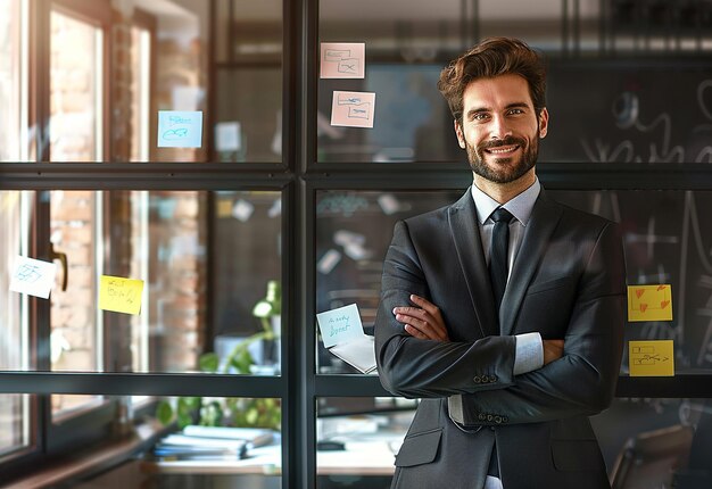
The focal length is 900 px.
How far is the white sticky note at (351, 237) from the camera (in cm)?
614.1
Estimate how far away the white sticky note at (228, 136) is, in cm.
555.9
